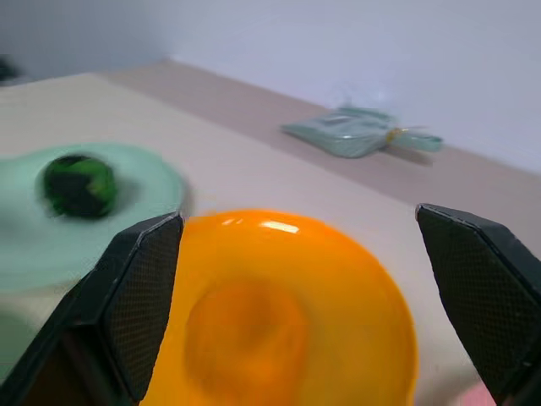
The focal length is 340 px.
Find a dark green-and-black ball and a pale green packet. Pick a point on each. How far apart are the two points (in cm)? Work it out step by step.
Dark green-and-black ball: at (79, 185), depth ≈ 27.8 cm
Pale green packet: at (350, 131), depth ≈ 49.1 cm
Gap across the image ≈ 29.4 cm
Depth gap = 49.1 - 27.8 = 21.3 cm
Straight-line distance = √(gap across the image² + depth gap²) = √(29.4² + 21.3²) = 36.3 cm
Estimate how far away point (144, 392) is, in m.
0.070
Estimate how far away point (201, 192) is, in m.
0.353
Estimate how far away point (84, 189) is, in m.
0.278
